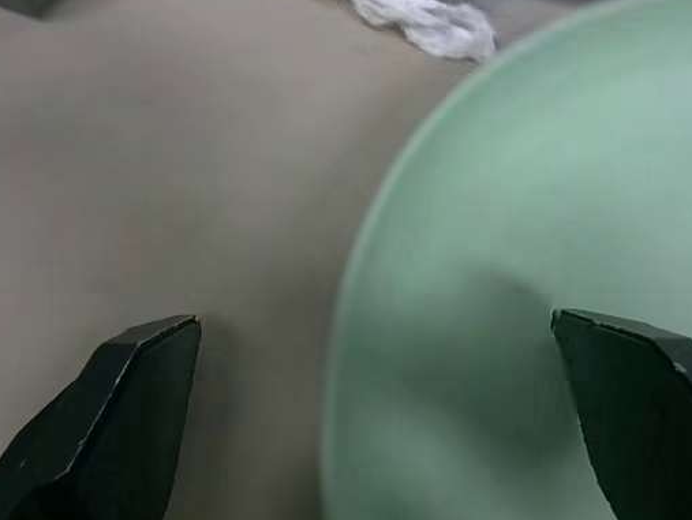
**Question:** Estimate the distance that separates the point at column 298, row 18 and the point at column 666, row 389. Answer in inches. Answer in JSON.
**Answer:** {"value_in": 5.1}

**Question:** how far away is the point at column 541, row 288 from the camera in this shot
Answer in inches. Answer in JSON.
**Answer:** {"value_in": 4.4}

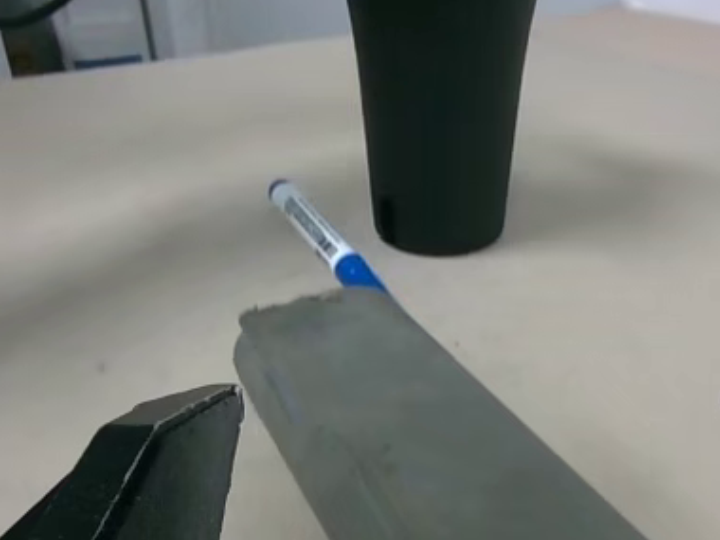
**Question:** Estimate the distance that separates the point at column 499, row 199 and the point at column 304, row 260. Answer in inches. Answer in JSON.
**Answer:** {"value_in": 3.3}

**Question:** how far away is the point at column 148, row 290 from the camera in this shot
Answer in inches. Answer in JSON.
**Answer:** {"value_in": 11.2}

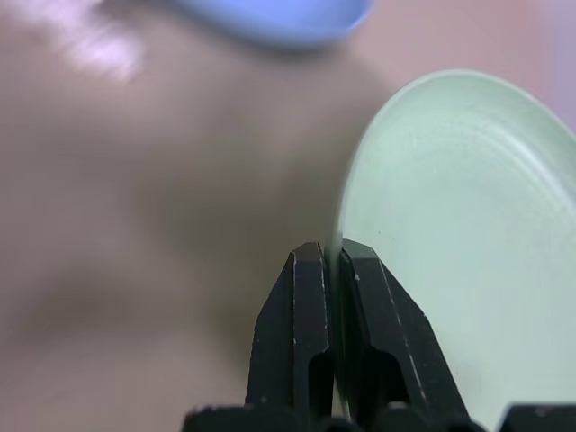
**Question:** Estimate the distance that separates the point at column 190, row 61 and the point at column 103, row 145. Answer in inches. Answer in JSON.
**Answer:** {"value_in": 2.1}

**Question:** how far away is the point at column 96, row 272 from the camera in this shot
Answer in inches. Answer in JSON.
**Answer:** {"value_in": 4.3}

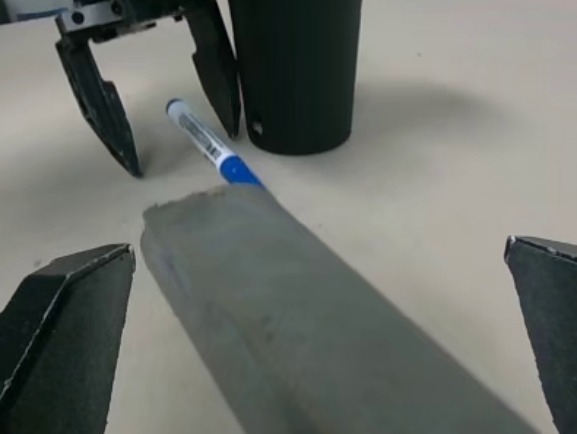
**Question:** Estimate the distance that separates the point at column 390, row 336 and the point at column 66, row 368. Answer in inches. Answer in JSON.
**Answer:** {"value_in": 3.8}

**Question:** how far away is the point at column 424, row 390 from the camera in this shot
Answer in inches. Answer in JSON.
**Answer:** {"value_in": 5.3}

